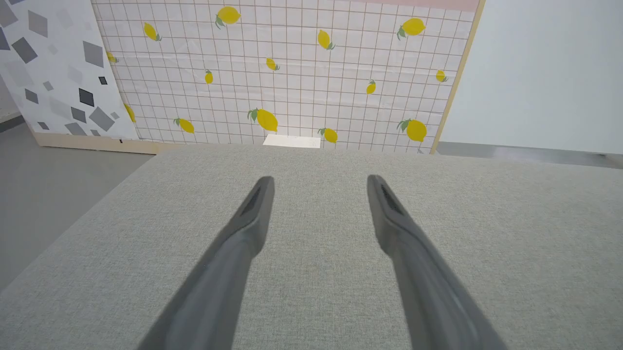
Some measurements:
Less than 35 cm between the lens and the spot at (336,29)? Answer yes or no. no
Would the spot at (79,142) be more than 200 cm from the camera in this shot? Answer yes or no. no
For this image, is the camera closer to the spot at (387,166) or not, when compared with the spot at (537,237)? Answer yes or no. no
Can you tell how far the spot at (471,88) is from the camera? around 101.1 cm
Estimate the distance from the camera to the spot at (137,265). around 23.3 cm
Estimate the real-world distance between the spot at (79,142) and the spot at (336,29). around 126.8 cm
